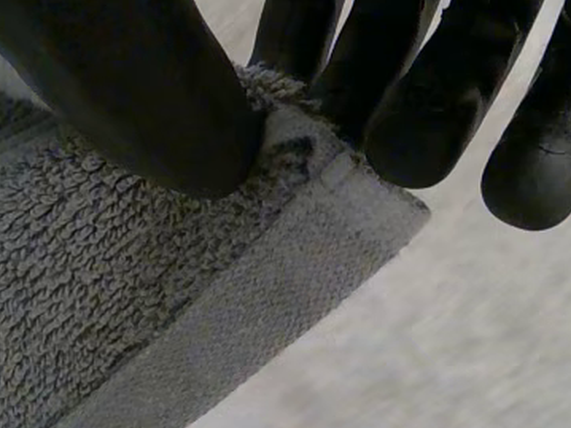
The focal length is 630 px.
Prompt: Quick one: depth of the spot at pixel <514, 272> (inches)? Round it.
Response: 25 in.

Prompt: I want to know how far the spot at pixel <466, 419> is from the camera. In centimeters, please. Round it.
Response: 65 cm.

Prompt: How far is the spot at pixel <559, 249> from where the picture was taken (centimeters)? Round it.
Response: 61 cm.

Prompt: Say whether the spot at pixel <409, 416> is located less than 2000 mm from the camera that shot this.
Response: Yes.

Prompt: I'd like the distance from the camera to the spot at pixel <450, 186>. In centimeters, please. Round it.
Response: 65 cm.

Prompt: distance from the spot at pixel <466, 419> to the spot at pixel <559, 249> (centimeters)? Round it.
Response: 20 cm.

